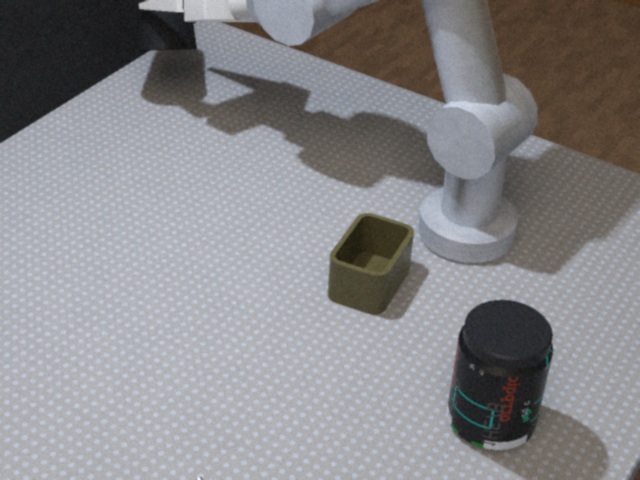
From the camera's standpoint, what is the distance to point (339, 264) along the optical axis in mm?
1202

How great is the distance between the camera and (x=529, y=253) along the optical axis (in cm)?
131.6

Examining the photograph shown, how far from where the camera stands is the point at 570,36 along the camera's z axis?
3.327 meters

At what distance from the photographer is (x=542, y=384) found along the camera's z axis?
41.14 inches

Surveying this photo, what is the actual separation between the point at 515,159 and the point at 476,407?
49.5cm

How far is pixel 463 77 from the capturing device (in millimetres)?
1191

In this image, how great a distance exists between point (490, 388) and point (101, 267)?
0.468 metres

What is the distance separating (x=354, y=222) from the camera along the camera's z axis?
4.130 ft

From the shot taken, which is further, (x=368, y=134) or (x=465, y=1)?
(x=368, y=134)

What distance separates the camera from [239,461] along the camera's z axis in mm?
1061

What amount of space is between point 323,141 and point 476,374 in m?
0.527

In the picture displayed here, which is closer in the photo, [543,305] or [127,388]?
[127,388]

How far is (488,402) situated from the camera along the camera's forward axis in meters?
1.041

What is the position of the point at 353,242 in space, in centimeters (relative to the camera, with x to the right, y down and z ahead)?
(3.7, 0.3, 126.5)

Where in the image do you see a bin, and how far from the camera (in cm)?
(372, 254), 129.8 cm

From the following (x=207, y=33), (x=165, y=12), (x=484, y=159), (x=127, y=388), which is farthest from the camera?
(x=207, y=33)

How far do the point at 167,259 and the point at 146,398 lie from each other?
21.0 centimetres

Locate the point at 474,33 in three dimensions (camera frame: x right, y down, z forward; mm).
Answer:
(156, -209, 1172)
